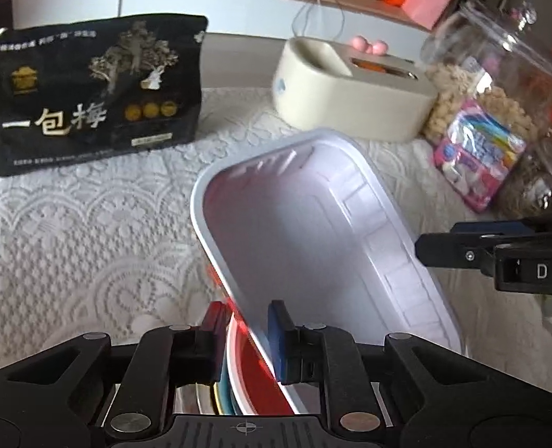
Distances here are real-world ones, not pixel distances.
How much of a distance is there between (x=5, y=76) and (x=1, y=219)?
0.14 meters

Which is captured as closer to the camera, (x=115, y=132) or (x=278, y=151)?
(x=278, y=151)

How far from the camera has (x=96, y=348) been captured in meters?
0.08

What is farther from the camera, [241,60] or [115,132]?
[241,60]

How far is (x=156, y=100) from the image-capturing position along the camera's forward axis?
0.39 m

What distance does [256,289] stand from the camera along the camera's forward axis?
0.19 meters

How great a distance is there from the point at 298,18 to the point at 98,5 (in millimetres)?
883

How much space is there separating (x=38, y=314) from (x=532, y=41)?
0.75 m

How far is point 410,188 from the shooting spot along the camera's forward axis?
20.52 inches

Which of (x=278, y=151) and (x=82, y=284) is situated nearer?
(x=278, y=151)

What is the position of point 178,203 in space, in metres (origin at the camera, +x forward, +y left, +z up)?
(0.387, 0.099, 0.021)

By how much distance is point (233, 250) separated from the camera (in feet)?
0.62

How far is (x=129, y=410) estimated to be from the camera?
62 millimetres

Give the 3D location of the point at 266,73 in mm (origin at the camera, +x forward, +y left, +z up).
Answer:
(1498, 34, 610)

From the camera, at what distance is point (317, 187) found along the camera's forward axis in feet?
0.72

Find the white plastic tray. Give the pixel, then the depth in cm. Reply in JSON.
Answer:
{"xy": [317, 232], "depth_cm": 21.4}

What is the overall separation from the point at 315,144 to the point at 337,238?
54 mm

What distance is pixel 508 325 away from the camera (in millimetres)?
407
